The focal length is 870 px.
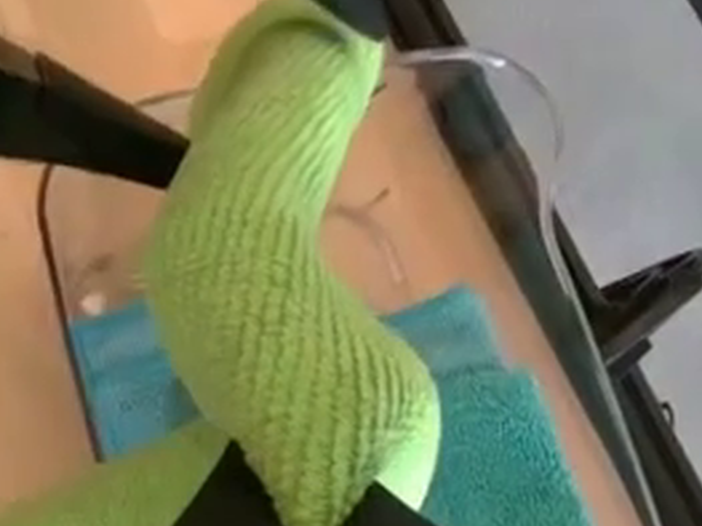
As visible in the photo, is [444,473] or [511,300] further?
[511,300]

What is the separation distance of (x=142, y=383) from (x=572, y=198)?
1.25 metres

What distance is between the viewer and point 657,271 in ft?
1.35

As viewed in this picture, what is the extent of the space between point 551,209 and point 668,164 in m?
1.25

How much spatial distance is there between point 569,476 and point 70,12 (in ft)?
0.87

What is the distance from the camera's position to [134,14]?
367 millimetres

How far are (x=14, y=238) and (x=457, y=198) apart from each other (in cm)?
19.1

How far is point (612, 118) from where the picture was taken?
5.076ft

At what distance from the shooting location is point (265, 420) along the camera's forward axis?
3.68 inches

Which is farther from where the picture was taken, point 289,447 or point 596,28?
point 596,28

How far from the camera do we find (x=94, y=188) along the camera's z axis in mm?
338

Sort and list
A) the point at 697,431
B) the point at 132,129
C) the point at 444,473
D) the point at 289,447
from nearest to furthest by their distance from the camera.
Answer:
the point at 289,447 < the point at 132,129 < the point at 444,473 < the point at 697,431

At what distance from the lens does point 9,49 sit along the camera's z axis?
0.531ft

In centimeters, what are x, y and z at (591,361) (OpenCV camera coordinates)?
(10.1, 4.3, 38.9)

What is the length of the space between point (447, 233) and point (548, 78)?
1199mm

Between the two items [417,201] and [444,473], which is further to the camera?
[417,201]

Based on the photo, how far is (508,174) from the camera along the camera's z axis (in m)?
0.40

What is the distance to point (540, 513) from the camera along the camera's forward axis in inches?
11.45

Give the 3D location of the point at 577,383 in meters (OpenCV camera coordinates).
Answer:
(0.096, 0.053, 0.391)

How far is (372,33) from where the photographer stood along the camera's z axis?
176mm

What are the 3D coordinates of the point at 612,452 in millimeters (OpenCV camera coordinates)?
(110, 82, 385)

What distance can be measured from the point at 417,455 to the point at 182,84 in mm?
297

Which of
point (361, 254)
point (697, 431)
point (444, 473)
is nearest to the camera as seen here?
point (444, 473)
